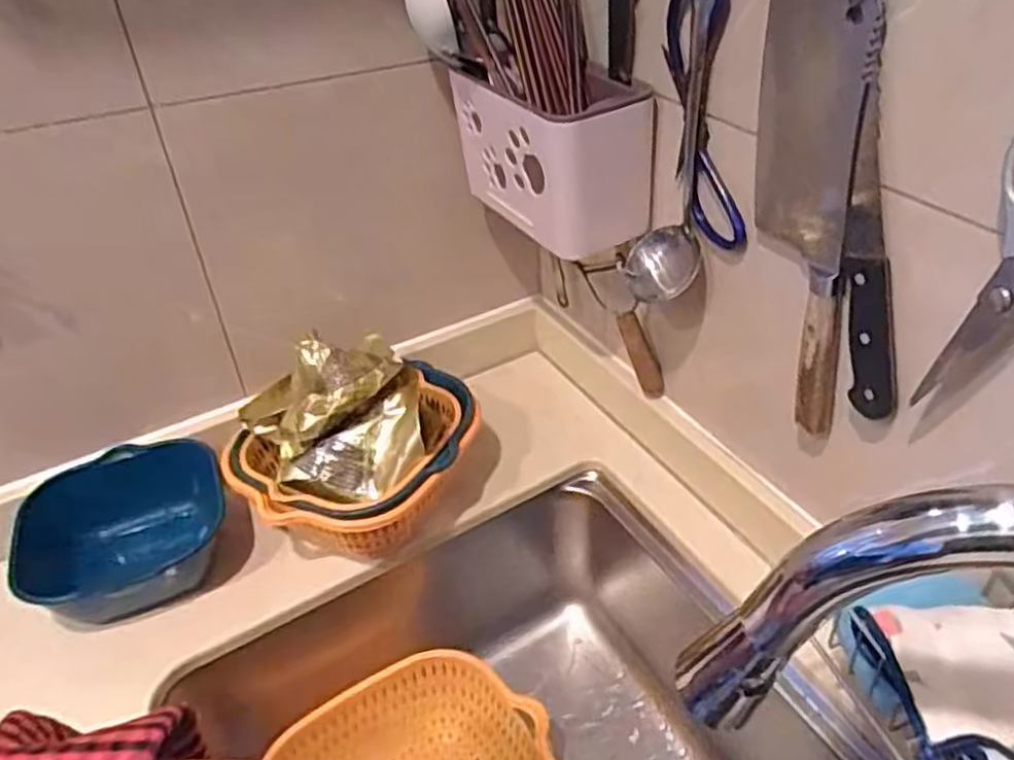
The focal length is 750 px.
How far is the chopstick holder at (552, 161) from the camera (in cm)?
65.5
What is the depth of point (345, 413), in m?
0.633
